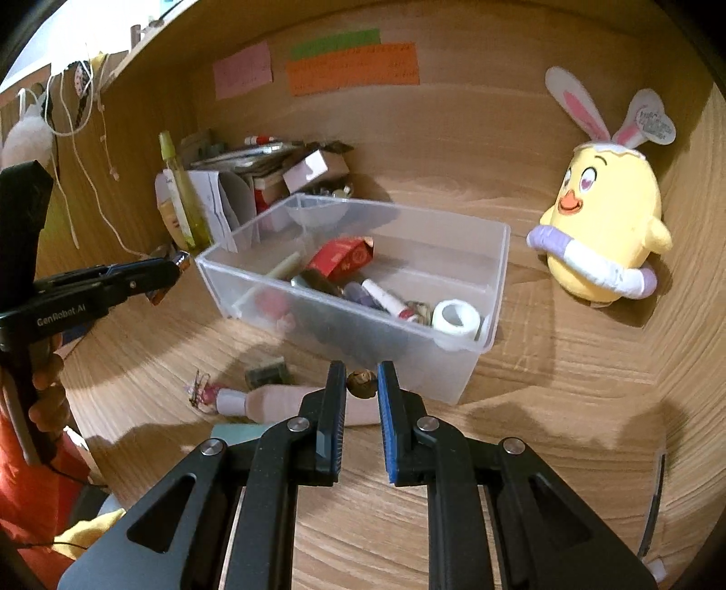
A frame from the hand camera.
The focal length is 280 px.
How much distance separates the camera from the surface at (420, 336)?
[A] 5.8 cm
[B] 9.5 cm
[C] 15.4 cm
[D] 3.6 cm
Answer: C
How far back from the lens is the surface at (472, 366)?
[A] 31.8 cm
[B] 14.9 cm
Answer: B
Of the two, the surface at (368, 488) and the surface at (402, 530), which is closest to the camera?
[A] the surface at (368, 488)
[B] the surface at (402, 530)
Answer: B
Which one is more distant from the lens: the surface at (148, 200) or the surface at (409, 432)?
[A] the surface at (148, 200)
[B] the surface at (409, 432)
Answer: A
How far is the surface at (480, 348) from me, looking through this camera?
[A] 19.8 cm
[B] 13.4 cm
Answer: B
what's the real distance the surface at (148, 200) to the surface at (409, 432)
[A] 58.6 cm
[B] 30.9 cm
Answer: A
